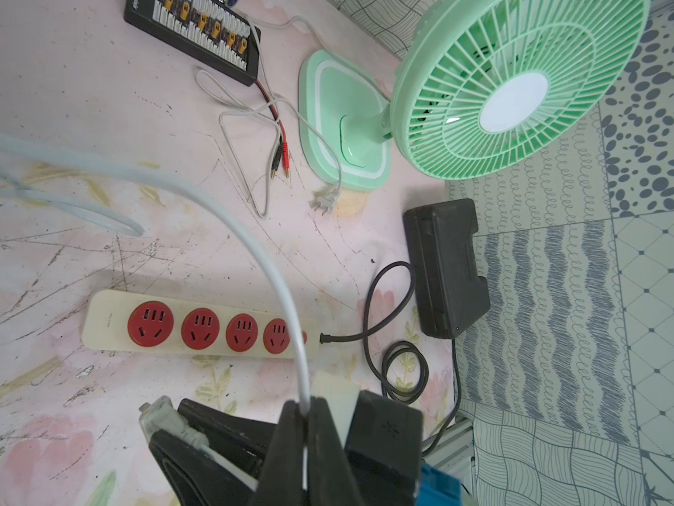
How far does the spot at [372, 127] lie from the point of view of this shot? Depth: 43.6 centimeters.
Can you tell me which is farther away, the spot at [297, 97] or the spot at [370, 164]? The spot at [370, 164] is further away.
The spot at [53, 263] nearer to the lens than the spot at [254, 198]? yes
